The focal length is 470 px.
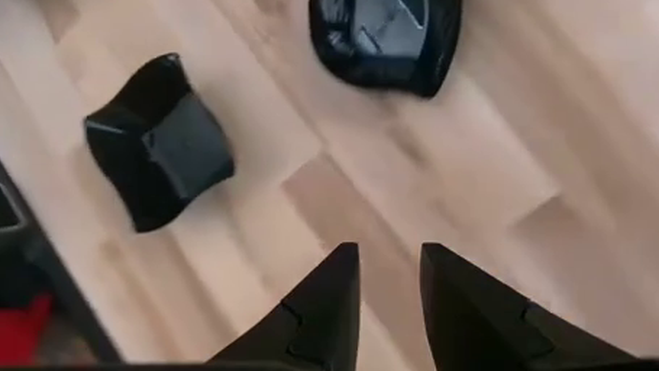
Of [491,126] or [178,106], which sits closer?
[491,126]

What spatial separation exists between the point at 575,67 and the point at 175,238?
0.274 m

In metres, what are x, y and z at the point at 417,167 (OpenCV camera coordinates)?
(0.052, -0.011, 0.274)

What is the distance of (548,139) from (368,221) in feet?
0.368

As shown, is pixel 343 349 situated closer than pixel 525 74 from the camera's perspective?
Yes

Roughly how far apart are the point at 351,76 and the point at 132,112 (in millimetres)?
145

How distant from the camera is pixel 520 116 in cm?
25.3

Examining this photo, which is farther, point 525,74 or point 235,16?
point 235,16

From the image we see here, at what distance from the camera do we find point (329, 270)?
3.50 inches

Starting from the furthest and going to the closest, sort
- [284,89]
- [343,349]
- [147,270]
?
[147,270] > [284,89] > [343,349]

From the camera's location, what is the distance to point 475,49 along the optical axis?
257mm

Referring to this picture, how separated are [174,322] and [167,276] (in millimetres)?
33

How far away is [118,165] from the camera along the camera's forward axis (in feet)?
1.031

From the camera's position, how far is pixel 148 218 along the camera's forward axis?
0.299 metres

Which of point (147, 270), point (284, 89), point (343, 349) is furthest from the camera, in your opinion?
point (147, 270)

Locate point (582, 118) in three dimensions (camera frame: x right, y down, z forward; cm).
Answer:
(13.5, -3.6, 24.3)

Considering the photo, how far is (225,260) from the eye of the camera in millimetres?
322

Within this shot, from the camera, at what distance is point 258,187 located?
31.0cm

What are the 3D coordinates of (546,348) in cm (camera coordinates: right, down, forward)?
(2.8, 2.1, 5.9)

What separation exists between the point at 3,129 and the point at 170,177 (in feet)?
0.562

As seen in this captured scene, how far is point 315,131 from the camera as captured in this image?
29.4cm

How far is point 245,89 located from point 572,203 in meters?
0.209

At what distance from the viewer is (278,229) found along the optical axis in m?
0.307
